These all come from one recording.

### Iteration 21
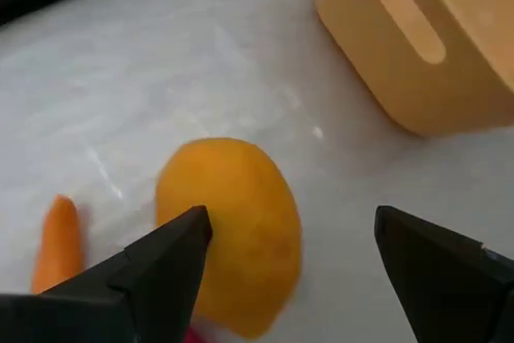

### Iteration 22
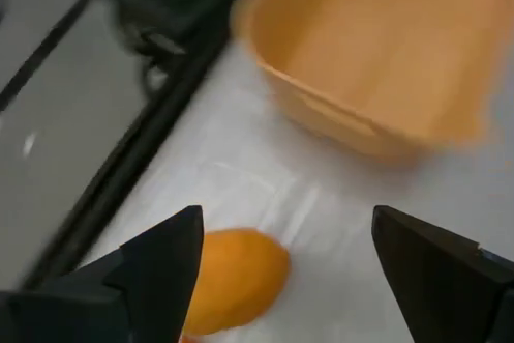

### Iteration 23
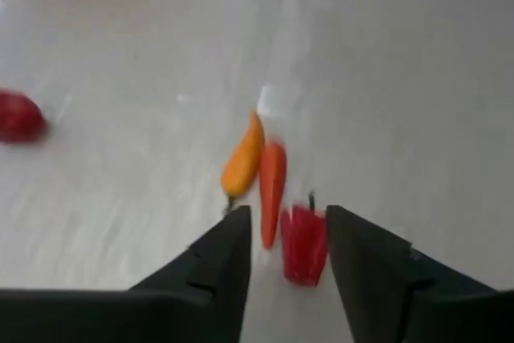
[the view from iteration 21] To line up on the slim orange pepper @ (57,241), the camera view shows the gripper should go down.
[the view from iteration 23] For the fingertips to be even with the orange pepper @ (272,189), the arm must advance 6.7 cm.
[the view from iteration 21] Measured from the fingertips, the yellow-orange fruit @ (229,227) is 2.0 cm away.
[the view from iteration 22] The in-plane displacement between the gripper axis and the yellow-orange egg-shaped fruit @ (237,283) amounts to 2.1 cm left and 5.1 cm down.
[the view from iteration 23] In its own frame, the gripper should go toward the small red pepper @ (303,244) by 1.1 cm right and 3.2 cm down.
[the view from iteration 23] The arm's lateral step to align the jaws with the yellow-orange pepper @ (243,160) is 1.9 cm left.
